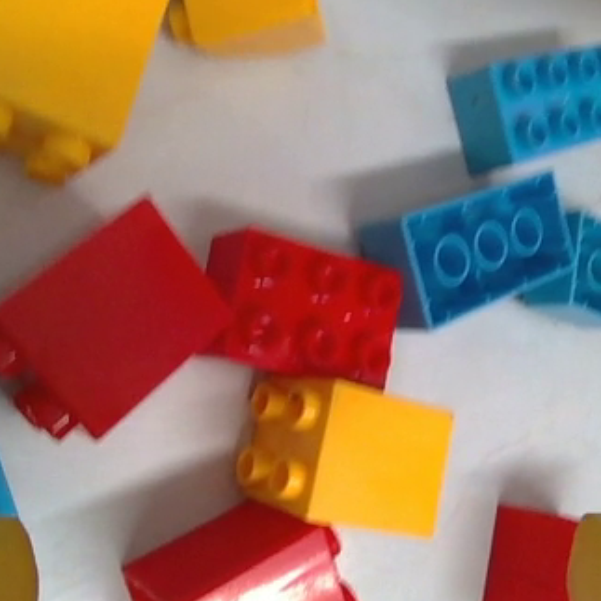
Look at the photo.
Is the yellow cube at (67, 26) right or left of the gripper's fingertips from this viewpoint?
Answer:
left
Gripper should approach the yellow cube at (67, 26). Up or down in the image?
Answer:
up
